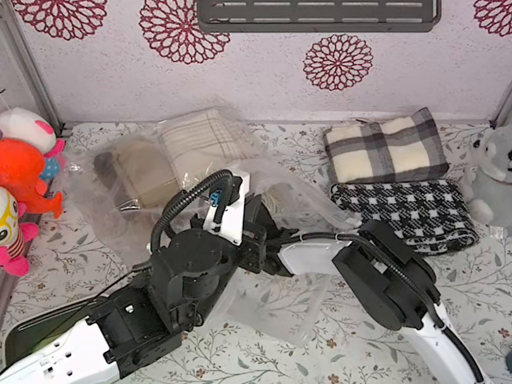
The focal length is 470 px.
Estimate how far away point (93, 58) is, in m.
1.118
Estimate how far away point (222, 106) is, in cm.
123.2
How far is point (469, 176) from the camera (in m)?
1.012
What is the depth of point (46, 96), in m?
1.187
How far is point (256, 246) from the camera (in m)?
0.580
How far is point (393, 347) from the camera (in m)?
0.874
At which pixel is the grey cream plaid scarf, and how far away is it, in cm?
(409, 145), 110.1 cm
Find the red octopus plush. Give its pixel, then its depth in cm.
(17, 168), 89.6 cm
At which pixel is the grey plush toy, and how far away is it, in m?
(496, 183), 0.962 m
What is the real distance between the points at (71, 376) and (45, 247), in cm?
61.4
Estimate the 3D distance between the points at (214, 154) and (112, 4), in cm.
39.3
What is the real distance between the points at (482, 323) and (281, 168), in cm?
54.1
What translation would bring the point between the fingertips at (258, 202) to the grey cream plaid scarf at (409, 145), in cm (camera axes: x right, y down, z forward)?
35.4, -10.3, 41.8
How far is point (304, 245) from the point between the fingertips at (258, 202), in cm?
12.6
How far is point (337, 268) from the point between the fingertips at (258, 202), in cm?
14.4
